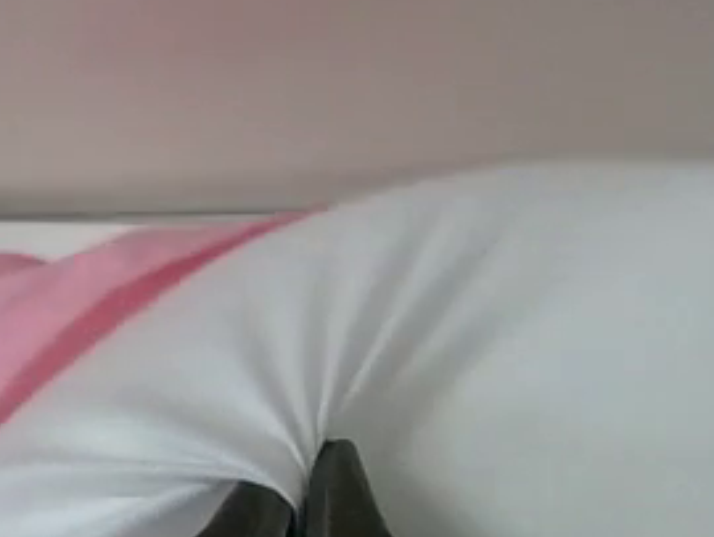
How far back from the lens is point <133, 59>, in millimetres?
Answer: 644 millimetres
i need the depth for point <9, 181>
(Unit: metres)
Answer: 0.822 metres
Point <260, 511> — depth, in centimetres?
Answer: 11.1 centimetres
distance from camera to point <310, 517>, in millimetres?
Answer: 111 millimetres
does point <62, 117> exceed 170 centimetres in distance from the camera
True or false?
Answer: False
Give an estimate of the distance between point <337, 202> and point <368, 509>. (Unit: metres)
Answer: 0.627 metres
